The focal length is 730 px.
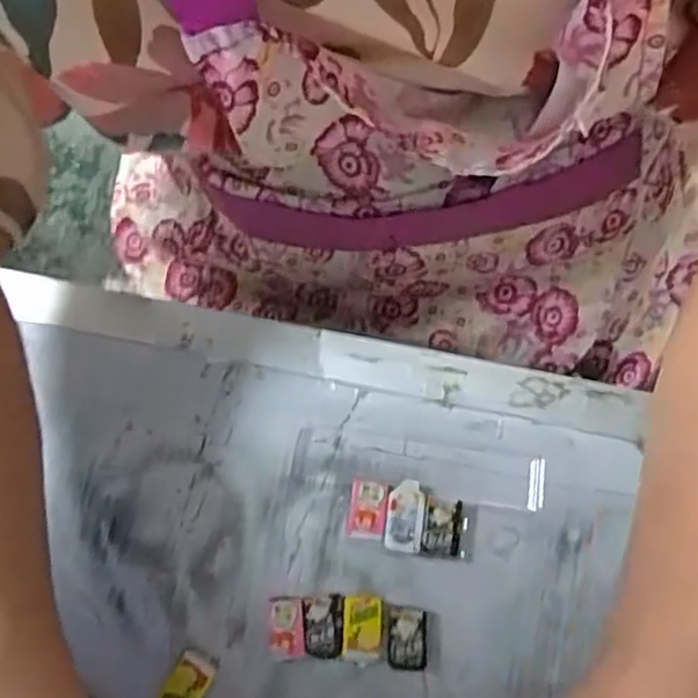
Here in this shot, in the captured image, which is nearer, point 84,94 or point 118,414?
point 84,94

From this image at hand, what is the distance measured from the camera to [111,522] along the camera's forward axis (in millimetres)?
345

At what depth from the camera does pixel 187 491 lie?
34.9 cm

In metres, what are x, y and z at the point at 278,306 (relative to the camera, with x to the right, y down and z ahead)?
(-0.041, -0.025, 0.433)

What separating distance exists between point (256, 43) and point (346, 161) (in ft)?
0.335

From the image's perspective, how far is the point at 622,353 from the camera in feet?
1.460

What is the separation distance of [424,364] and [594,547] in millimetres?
117

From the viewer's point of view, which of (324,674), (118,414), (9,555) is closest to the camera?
(9,555)

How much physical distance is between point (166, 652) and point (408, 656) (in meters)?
0.108

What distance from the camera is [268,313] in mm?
432

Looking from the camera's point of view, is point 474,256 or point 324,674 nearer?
point 324,674

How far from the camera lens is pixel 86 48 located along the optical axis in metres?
0.240

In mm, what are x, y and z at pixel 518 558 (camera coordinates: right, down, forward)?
(79, 98, 343)

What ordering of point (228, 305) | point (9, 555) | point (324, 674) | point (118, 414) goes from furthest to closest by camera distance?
point (228, 305)
point (118, 414)
point (324, 674)
point (9, 555)

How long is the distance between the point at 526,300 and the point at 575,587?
6.22 inches

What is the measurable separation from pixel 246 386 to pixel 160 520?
7.5 centimetres

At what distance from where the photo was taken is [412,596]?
1.106 feet

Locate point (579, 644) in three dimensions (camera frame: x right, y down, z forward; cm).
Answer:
(10.3, 13.3, 33.0)

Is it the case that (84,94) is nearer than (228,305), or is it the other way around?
(84,94)

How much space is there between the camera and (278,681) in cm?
32.9

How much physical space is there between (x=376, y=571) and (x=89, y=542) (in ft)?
0.440

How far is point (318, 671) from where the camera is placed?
1.082 ft

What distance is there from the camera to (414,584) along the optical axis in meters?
0.338
